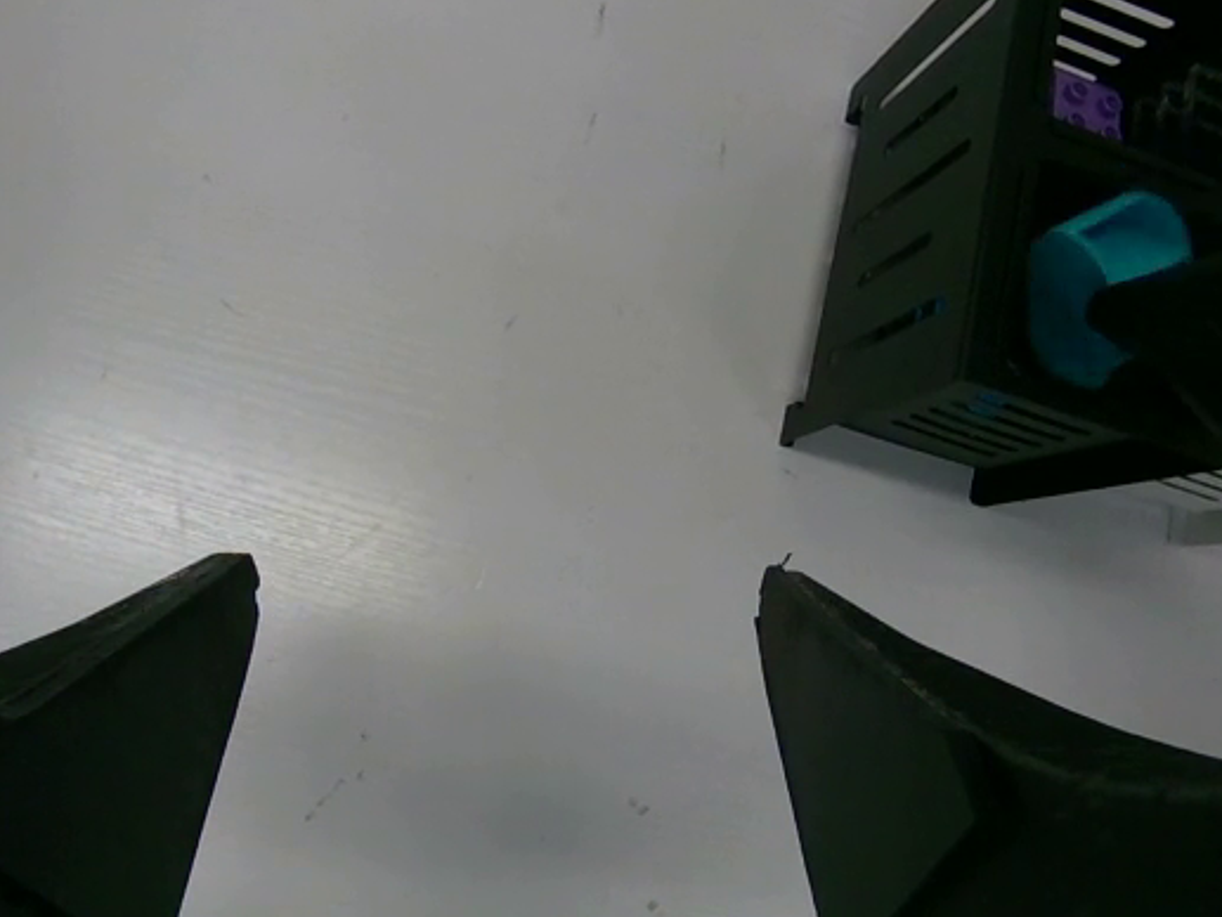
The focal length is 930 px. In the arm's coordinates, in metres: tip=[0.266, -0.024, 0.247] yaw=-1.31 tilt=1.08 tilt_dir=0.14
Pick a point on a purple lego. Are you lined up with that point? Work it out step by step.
Purple lego: pixel (1088, 105)
Going straight down, the gripper lands at: (400, 622)
Gap right in the image ≈ 0.271 m
Gap up in the image ≈ 0.211 m
Image right, in the arm's axes = (cos(yaw), sin(yaw)) = (cos(-1.31), sin(-1.31)) = (0.258, -0.966)
Image up, in the arm's axes = (-sin(yaw), cos(yaw)) = (0.966, 0.258)
Move = gap right × image right + gap up × image up = 0.271 × (0.258, -0.966) + 0.211 × (0.966, 0.258) = (0.274, -0.207) m
New position = tip + move = (0.266, -0.024) + (0.274, -0.207) = (0.540, -0.231) m
Distance to move = √(0.274² + (-0.207)²) = 0.343 m
Lined up (within 0.02 m)? 0.343 ≥ 0.02, so no
